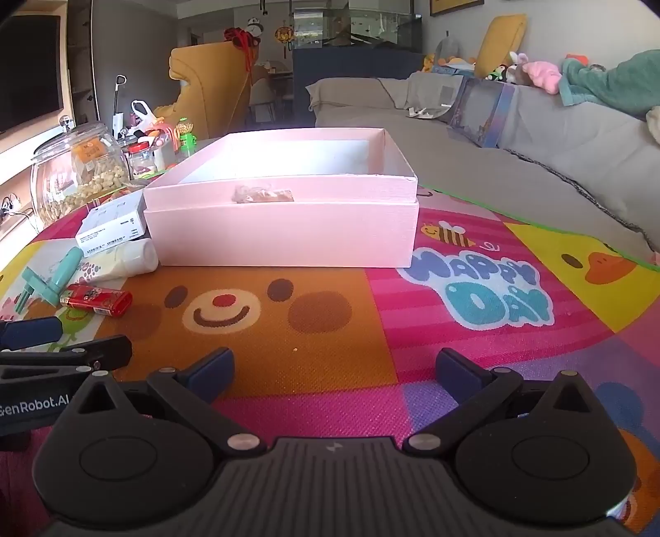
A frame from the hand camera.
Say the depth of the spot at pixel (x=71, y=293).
18 centimeters
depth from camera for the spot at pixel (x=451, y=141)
97 centimeters
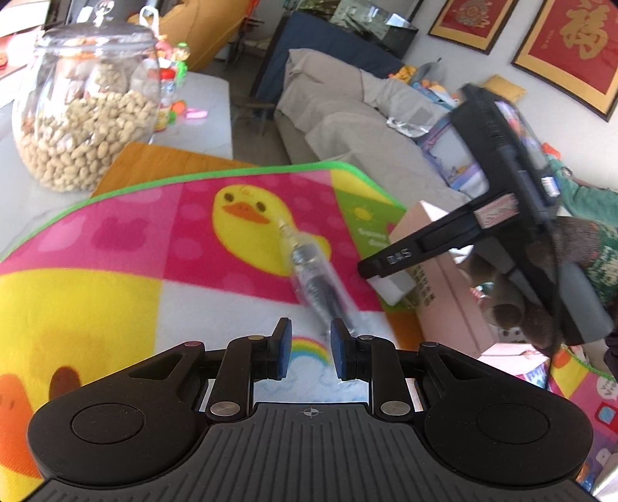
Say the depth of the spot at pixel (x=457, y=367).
8 centimeters
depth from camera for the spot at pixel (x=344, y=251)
30 centimeters
